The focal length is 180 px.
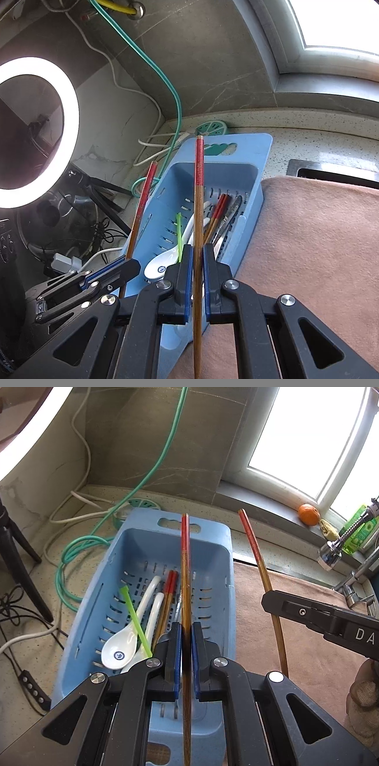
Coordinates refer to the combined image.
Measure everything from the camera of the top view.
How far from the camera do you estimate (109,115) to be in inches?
16.21

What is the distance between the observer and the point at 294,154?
0.30 m

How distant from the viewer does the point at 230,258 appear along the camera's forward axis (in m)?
0.17

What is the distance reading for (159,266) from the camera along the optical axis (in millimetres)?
276

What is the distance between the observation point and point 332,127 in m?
0.27

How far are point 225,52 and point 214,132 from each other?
194mm

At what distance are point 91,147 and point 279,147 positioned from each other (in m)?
0.43

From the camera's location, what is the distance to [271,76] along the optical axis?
289 millimetres

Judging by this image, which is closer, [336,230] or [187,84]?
[336,230]

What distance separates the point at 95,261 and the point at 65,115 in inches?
14.72

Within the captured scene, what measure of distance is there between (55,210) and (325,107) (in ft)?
2.32

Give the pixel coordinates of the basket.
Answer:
[255,177]

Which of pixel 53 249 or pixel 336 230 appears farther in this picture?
pixel 53 249

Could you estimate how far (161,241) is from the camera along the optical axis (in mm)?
319

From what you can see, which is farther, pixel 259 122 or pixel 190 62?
pixel 259 122

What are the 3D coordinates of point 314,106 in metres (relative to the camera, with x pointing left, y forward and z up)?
(-0.245, 0.269, 0.173)

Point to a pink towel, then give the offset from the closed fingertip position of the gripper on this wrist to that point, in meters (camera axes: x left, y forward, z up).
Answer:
(343,247), offset (-0.173, 0.020, -0.019)

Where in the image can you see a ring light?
(19, 131)

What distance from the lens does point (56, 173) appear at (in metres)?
0.27

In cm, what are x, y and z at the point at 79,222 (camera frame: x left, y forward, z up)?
(36.8, 51.4, -10.2)
